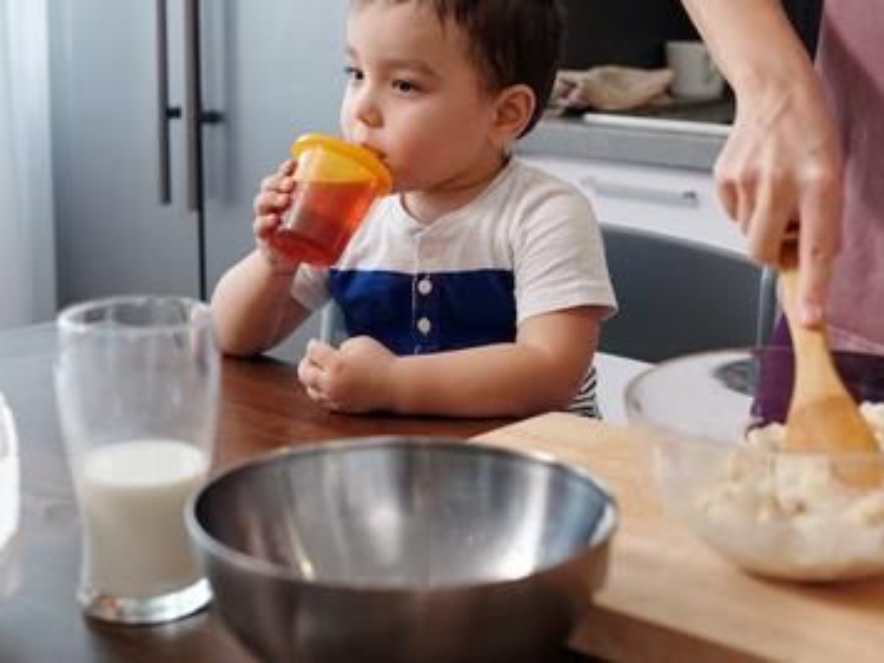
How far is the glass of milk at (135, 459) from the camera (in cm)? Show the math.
Endpoints: (135, 294), (135, 625)
Physical size ~ 16.1 cm
Size in pixels = 625 - 294 = 331 px
Focal length ~ 1560 px
Distance from the camera = focal length * physical size / size in pixels = 1560 * 16.1 / 331 = 75.9 cm
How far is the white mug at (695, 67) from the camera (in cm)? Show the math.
Endpoints: (695, 40), (695, 102)
Physical size ~ 11.0 cm
Size in pixels = 102 - 40 = 62 px
Distance from the camera = focal length * physical size / size in pixels = 1560 * 11.0 / 62 = 276.8 cm
